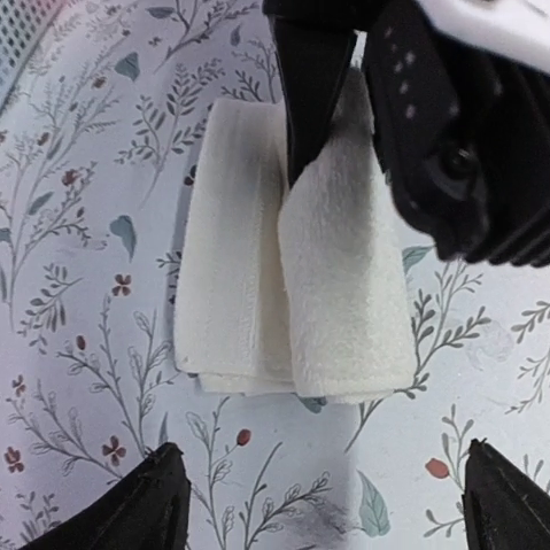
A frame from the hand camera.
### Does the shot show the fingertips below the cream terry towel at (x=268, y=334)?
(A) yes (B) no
A

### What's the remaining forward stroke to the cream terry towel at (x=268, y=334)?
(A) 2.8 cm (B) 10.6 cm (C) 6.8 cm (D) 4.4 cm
C

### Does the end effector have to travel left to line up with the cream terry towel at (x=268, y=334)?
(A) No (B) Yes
B

